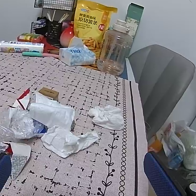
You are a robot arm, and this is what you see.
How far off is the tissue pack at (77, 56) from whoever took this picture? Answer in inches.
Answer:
Around 25.5in.
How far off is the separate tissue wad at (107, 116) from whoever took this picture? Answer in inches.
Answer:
Around 14.9in.
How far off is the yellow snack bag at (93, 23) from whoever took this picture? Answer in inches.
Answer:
Around 30.3in.
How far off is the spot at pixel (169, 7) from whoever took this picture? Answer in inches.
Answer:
Around 35.9in.
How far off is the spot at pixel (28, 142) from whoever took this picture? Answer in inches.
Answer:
Around 11.3in.
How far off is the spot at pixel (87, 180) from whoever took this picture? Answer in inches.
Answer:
Around 10.1in.
